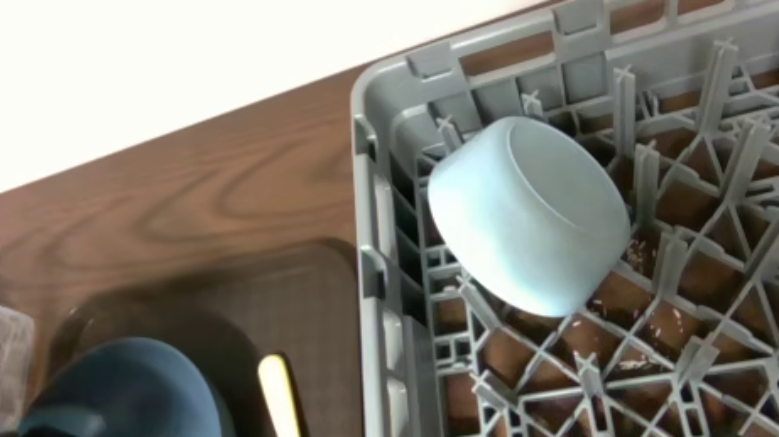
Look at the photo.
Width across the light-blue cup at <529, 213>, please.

Best guess: 0.102 metres.

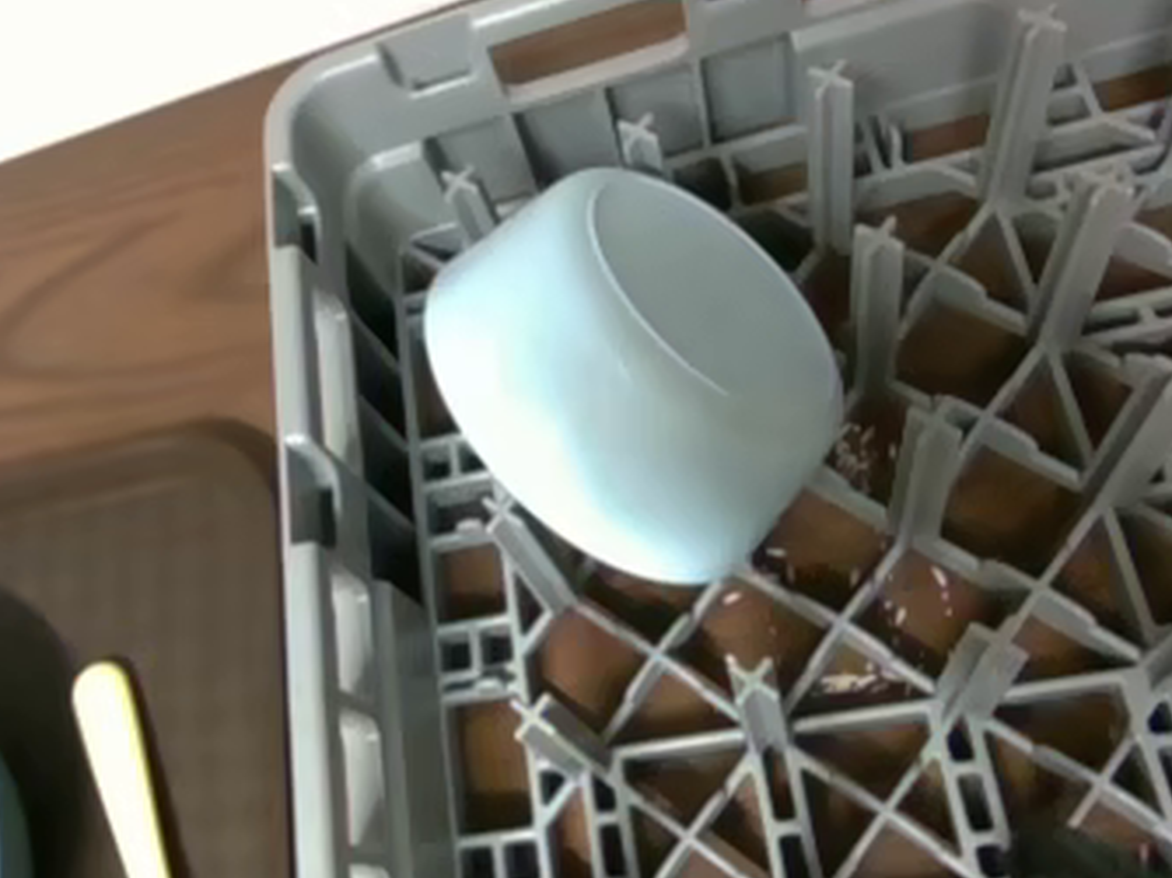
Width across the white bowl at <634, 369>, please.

Best guess: 0.102 metres.

